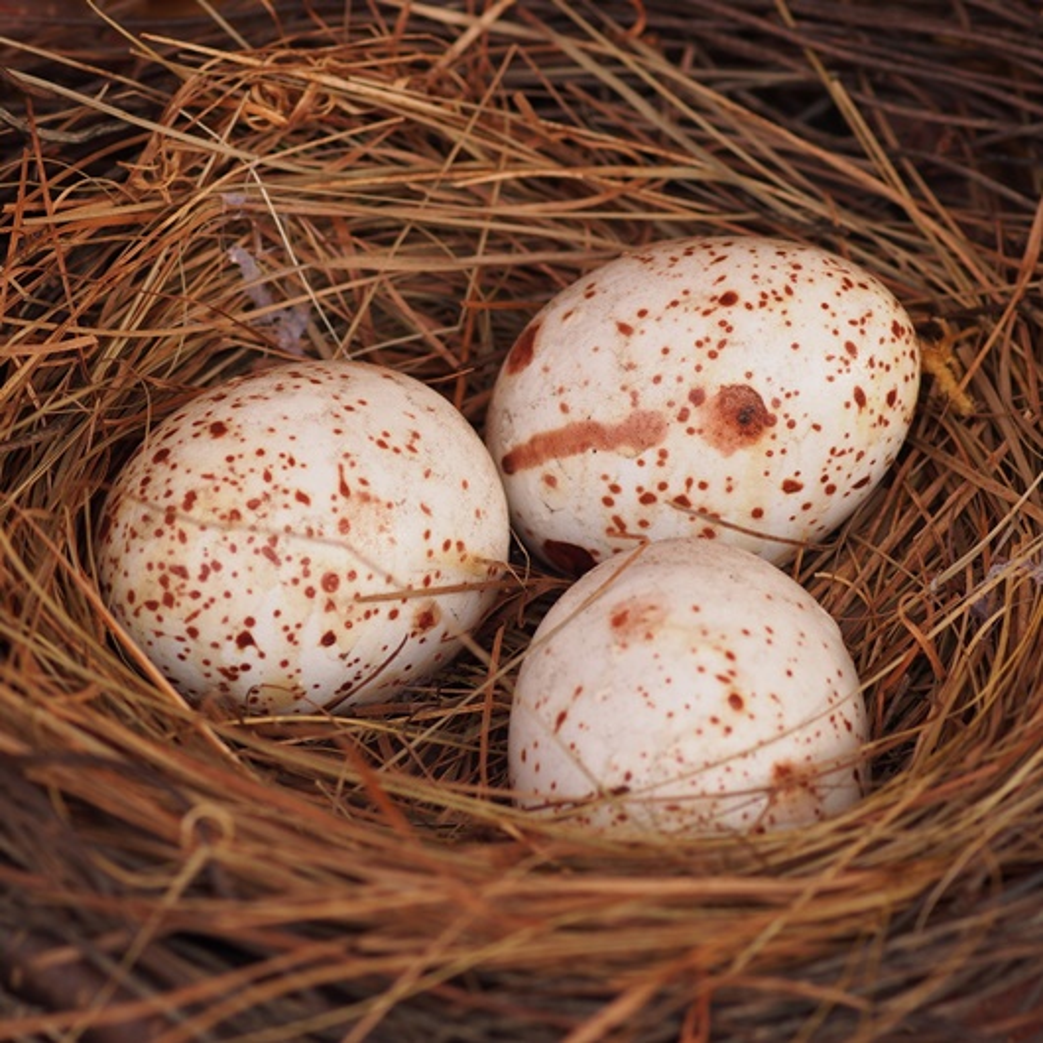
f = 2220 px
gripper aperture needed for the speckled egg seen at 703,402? around 0.6 in
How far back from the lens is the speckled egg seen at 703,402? around 3.9 in
